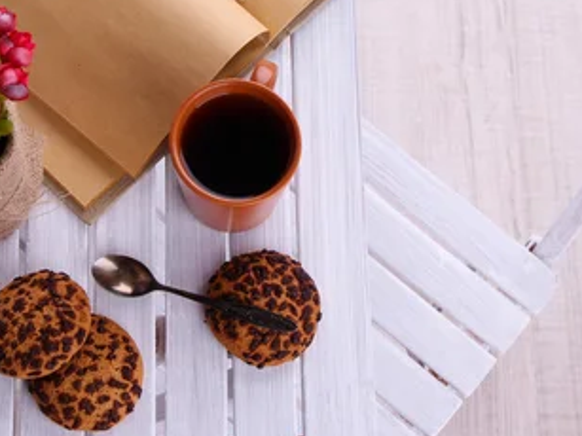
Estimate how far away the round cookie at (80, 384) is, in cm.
78.0
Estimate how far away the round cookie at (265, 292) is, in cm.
80.6
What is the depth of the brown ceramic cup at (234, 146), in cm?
78.5
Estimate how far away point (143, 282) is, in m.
0.822
